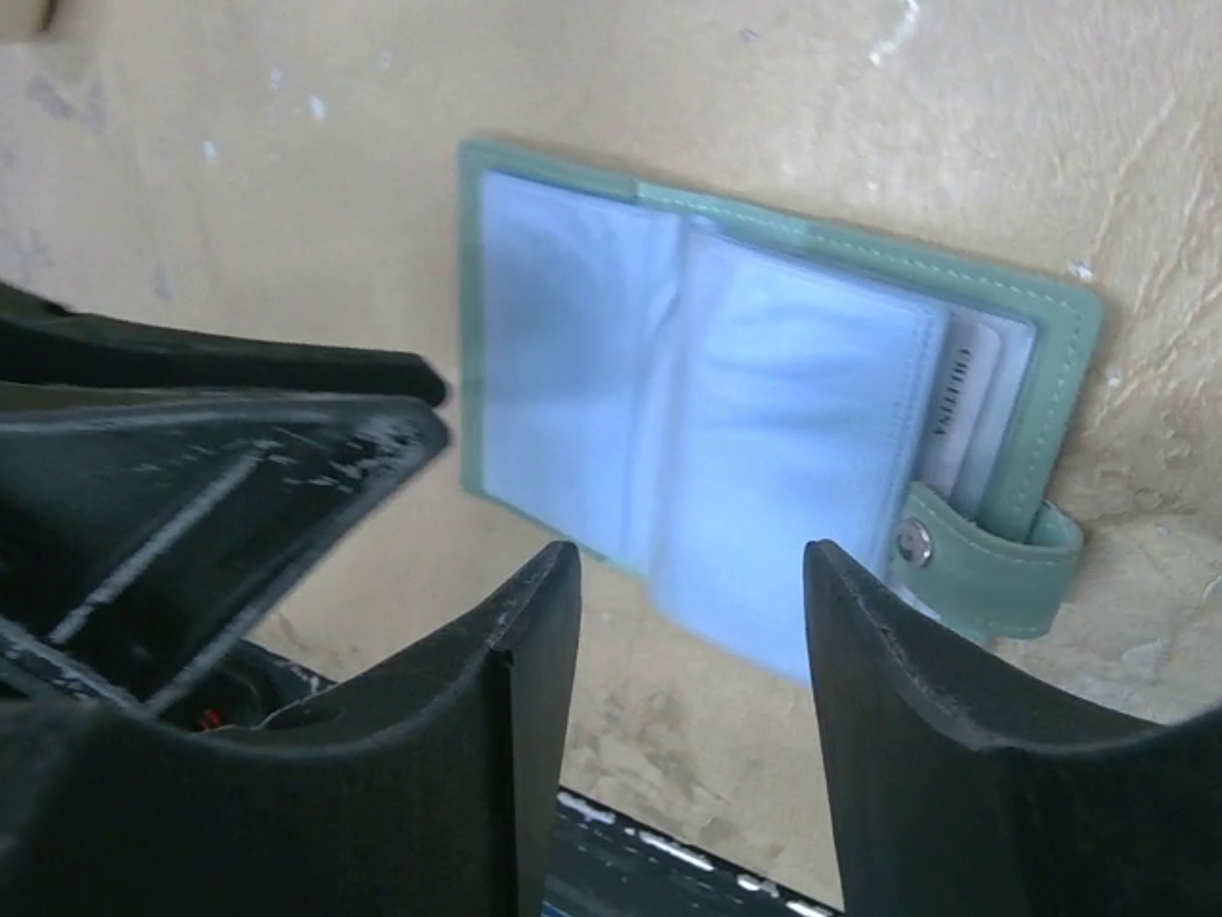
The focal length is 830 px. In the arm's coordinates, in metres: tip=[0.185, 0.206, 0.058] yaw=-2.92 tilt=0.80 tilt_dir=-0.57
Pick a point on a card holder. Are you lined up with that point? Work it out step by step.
Card holder: at (764, 381)
Where the gripper would land if lowered vertically: (800, 490)
Offset right in the picture ≈ -0.009 m
Offset up in the picture ≈ 0.023 m
Picture right, in the arm's axes = (cos(yaw), sin(yaw)) = (cos(-2.92), sin(-2.92)) = (-0.976, -0.220)
Picture up, in the arm's axes = (-sin(yaw), cos(yaw)) = (0.220, -0.976)
Move = offset right × picture right + offset up × picture up = -0.009 × (-0.976, -0.220) + 0.023 × (0.220, -0.976) = (0.014, -0.020) m
Goal = tip + move = (0.185, 0.206) + (0.014, -0.020) = (0.199, 0.186) m
Length of the move = √(0.014² + (-0.020)²) = 0.024 m
Lined up (within 0.02 m)? 0.024 ≥ 0.02, so no
